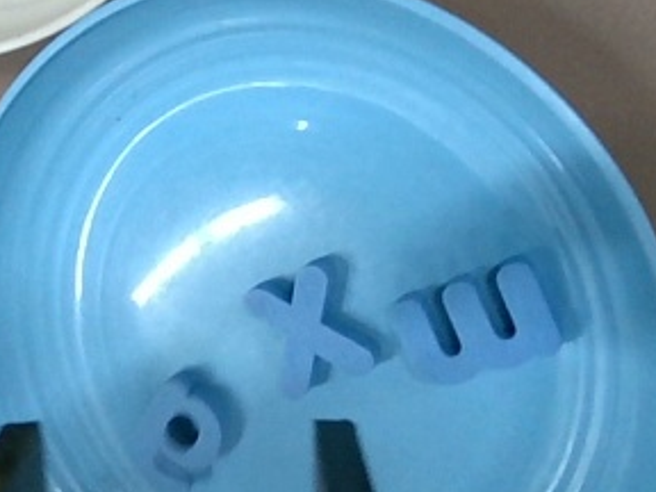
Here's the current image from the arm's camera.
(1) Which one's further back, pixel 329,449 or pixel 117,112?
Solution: pixel 117,112
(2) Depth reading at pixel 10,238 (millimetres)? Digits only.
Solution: 255
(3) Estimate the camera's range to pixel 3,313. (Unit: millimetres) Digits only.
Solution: 261
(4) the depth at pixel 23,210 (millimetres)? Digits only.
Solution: 253
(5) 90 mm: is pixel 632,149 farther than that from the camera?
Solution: Yep
